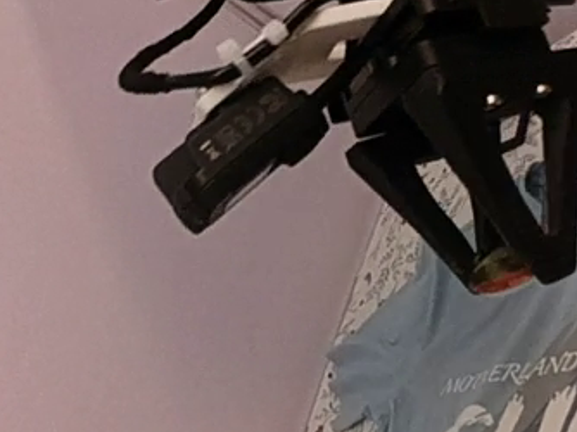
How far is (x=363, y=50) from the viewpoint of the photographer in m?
0.199

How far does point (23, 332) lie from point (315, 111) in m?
0.547

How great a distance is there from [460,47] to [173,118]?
66.1cm

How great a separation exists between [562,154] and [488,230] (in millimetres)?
49

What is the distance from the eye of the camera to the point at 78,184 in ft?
2.292

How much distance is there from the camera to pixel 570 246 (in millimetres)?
187

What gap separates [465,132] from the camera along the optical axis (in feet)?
0.564

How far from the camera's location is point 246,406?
69.8cm

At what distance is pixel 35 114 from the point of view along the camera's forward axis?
0.701 metres

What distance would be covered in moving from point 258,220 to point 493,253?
1.949 feet

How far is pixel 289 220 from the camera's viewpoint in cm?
82.4

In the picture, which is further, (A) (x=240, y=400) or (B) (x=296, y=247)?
(B) (x=296, y=247)

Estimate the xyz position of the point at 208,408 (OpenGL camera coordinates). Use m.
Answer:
(-0.100, -0.227, -0.676)

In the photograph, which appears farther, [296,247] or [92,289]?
[296,247]

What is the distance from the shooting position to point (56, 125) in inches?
27.90

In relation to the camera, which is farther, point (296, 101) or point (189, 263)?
point (189, 263)

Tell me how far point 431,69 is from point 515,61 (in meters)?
0.030

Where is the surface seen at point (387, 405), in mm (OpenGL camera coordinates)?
(96, -188, -559)

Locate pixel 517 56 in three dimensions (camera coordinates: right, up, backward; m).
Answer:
(0.073, 0.053, -0.176)

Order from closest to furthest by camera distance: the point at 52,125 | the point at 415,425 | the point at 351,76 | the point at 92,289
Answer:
the point at 351,76, the point at 415,425, the point at 92,289, the point at 52,125

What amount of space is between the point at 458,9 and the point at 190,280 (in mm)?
600

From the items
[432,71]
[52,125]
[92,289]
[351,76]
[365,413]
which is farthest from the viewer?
[52,125]

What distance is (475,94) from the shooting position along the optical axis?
0.172 m
